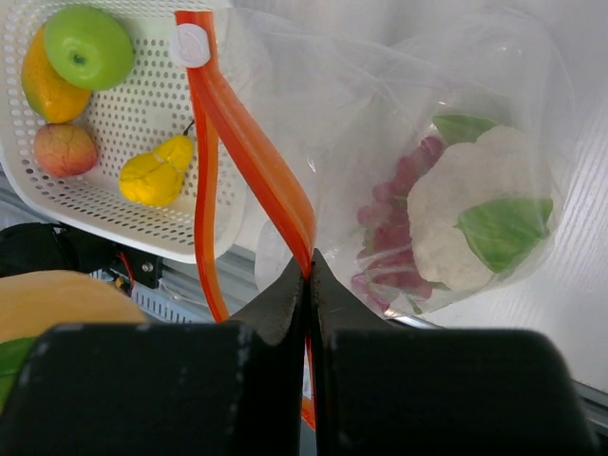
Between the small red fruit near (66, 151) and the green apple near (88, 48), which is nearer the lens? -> Going with the green apple.
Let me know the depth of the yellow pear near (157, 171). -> 388 millimeters or so.
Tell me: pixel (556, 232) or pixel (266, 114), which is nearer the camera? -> Pixel (556, 232) is nearer the lens.
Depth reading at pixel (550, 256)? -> Roughly 301 millimeters from the viewpoint.
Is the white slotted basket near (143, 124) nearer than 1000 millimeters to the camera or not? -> yes
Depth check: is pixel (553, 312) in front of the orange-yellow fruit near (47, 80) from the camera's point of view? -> yes
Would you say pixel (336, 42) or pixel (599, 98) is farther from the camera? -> I'd go with pixel (336, 42).
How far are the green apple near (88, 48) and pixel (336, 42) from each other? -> I'd say 242 millimeters.
